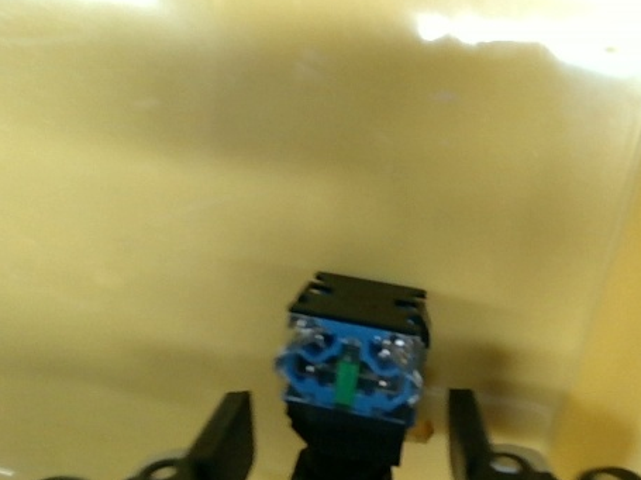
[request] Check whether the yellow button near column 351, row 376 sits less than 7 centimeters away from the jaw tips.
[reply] Yes.
